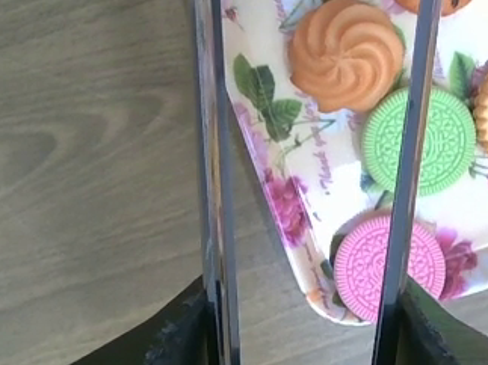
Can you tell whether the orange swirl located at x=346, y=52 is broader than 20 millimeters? Yes
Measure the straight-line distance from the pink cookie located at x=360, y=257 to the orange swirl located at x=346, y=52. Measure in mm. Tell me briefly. roughly 80 millimeters
